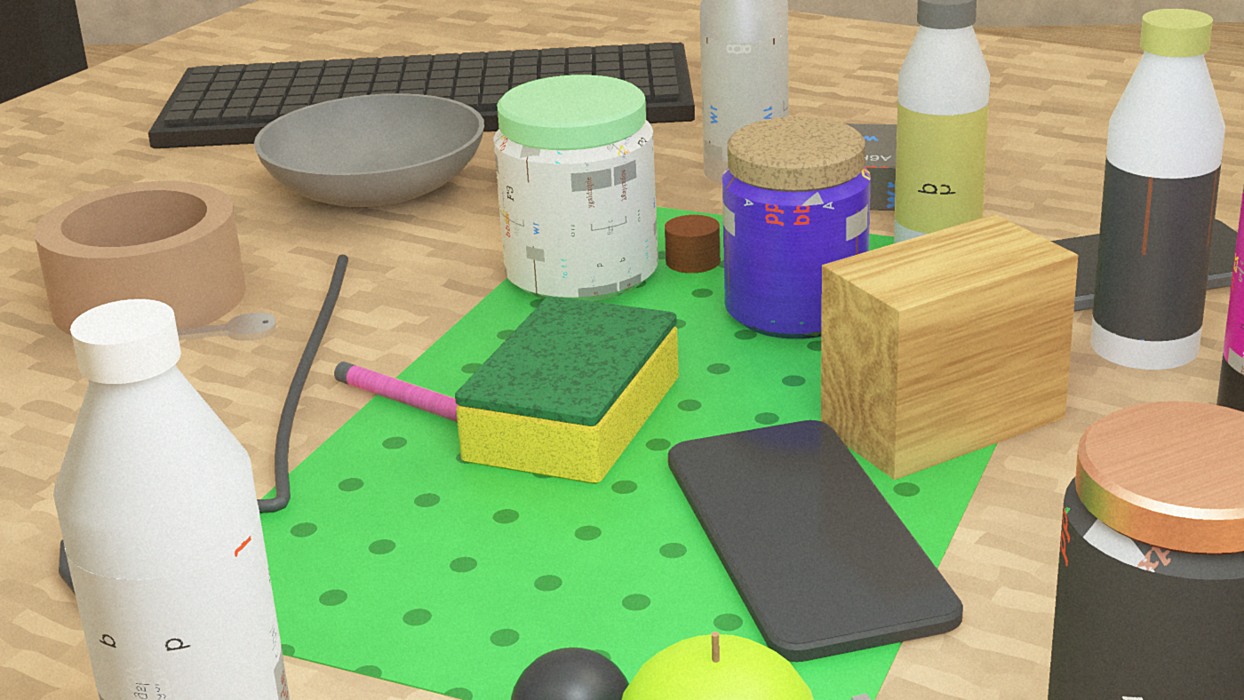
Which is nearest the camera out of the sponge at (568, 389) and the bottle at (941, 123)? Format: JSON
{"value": "sponge"}
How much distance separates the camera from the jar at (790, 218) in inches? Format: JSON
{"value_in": 33.5}
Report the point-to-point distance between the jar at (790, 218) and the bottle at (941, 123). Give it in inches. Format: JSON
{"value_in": 5.0}
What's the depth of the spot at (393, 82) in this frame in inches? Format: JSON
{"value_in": 47.9}
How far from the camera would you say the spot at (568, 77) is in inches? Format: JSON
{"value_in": 37.3}
